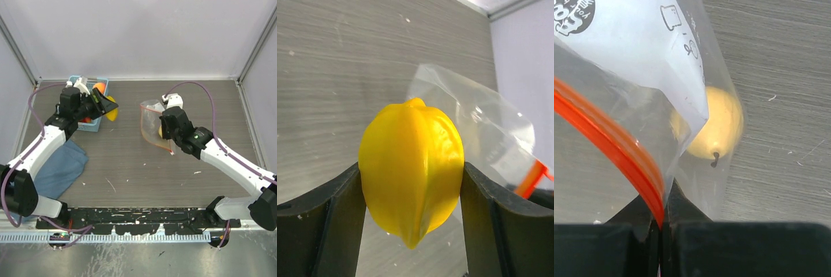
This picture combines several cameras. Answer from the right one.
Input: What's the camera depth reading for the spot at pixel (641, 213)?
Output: about 9.0 cm
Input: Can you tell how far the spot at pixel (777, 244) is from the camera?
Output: about 3.3 cm
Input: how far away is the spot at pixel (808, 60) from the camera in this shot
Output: about 36.5 cm
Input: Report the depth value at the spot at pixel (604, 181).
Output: about 32.6 cm
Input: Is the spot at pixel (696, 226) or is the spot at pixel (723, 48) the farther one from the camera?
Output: the spot at pixel (723, 48)
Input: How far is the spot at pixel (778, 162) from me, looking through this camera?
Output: about 34.4 cm
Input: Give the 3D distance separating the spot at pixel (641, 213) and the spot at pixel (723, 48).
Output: about 31.1 cm
